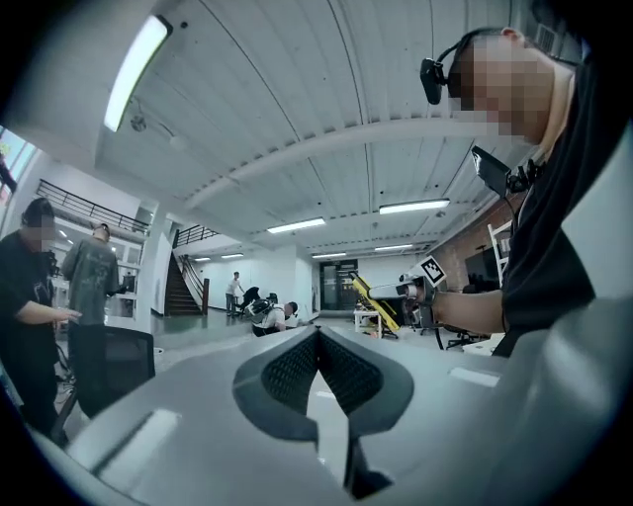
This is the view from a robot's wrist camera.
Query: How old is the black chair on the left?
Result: I can't tell from the photo.
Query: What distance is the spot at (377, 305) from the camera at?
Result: About 0.30 m
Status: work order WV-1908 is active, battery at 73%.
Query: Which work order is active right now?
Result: The active work order is WV-1908.
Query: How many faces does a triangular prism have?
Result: Five faces.
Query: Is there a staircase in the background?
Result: Yes, there is.
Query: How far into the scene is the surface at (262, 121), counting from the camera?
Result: About 1.22 m
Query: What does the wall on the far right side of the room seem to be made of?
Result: It seems to be made of brick.
